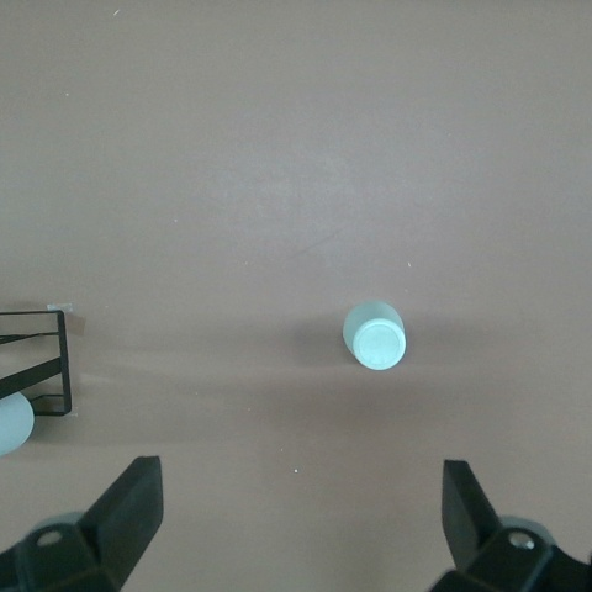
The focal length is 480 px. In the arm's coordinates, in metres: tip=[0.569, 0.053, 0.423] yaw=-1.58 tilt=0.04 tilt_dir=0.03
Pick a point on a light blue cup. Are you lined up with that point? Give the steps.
Light blue cup: pixel (375, 338)
Spot straight below the gripper: (327, 320)
Error right in the image ≈ 0.052 m
Error up in the image ≈ -0.009 m
Image right, in the arm's axes = (cos(yaw), sin(yaw)) = (cos(-1.58), sin(-1.58)) = (-0.009, -1.000)
Image up, in the arm's axes = (-sin(yaw), cos(yaw)) = (1.000, -0.009)
Move = error right × image right + error up × image up = 0.052 × (-0.009, -1.000) + (-0.009) × (1.000, -0.009) = (-0.009, -0.052) m
Target = tip + move = (0.569, 0.053) + (-0.009, -0.052) = (0.560, 0.001) m
Length of the move = √((-0.009)² + (-0.052)²) = 0.053 m
Lined up (within 0.02 m)? 0.053 ≥ 0.02, so no
